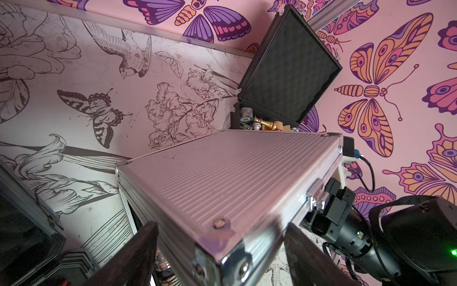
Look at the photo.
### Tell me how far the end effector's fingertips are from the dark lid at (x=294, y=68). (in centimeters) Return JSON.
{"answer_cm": 45.0}

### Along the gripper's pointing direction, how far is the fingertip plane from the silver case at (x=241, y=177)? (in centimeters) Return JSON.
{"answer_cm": 4.0}

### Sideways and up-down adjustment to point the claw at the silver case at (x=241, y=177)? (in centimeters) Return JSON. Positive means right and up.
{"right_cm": 1.6, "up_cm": 0.5}

